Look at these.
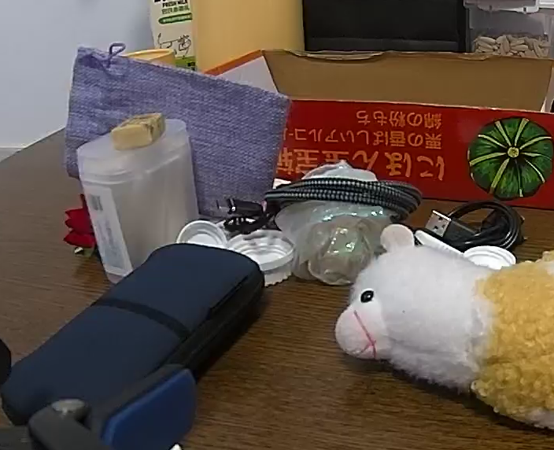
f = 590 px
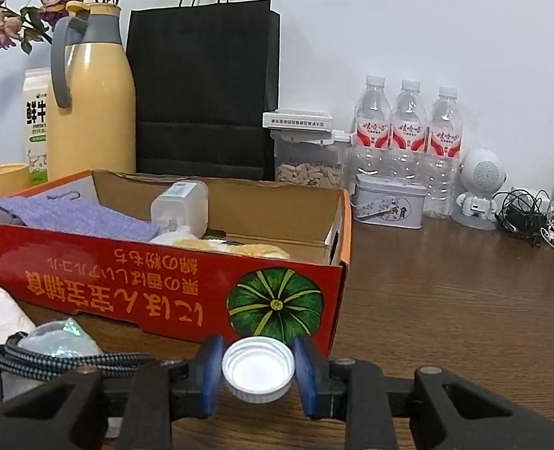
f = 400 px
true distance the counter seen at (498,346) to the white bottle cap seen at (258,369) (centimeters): 24.5
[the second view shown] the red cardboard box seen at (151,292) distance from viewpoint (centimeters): 24.7
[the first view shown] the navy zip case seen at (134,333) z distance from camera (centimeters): 24.4
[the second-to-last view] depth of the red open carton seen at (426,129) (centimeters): 38.1
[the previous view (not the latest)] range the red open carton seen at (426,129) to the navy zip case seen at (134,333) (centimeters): 23.8
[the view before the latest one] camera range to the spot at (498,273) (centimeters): 21.0
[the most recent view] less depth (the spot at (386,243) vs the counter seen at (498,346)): counter seen at (498,346)
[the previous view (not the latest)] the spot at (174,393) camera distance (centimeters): 11.9
